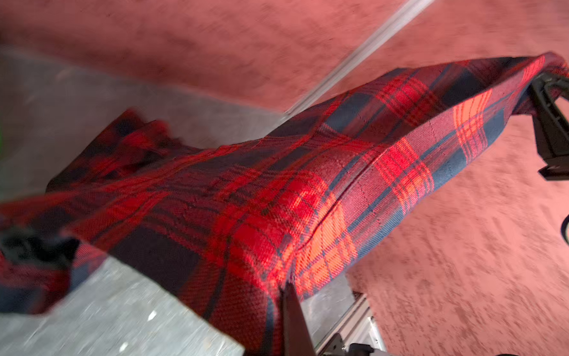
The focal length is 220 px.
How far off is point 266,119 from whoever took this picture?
Approx. 81.8 cm
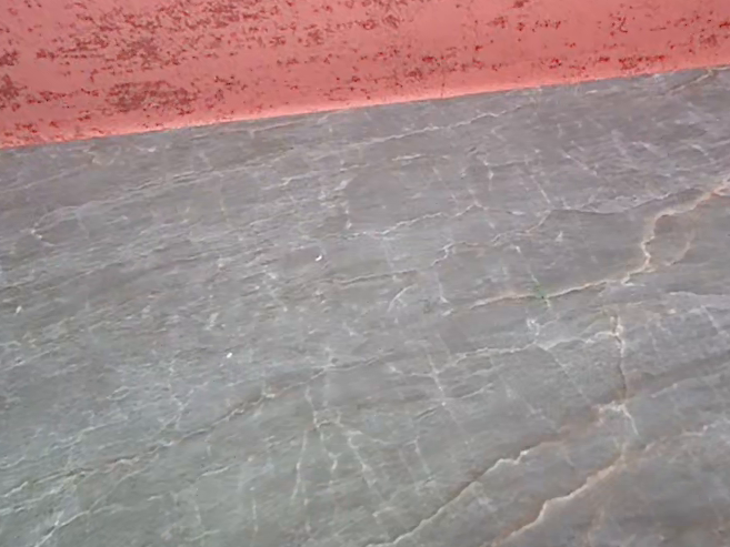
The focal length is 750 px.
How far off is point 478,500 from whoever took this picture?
Approx. 24.5 cm
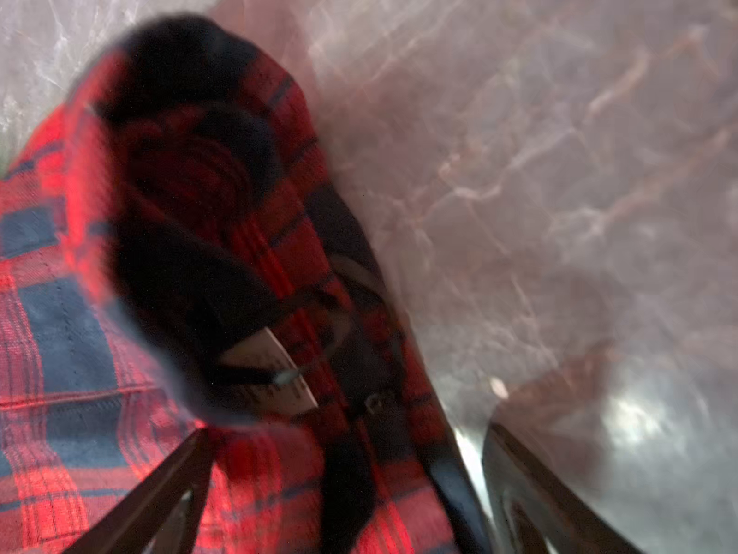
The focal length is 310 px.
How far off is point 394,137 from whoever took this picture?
Approx. 9.4 cm
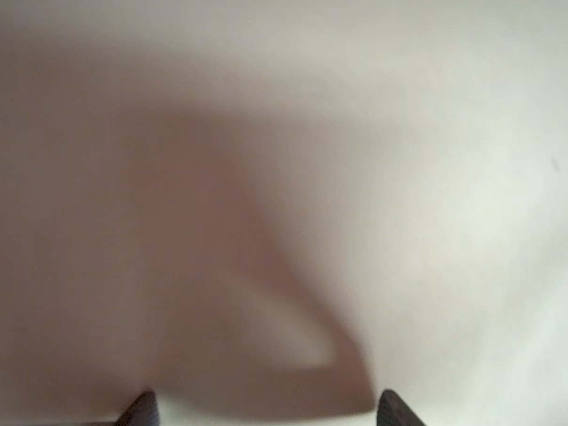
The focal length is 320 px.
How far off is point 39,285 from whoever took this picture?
Approx. 7.9 cm
